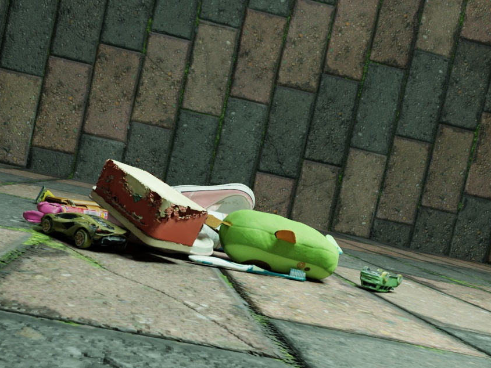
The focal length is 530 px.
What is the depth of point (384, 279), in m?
0.870
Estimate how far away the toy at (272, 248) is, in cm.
84.7
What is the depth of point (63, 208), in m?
0.798
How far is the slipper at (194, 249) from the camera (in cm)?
86.4
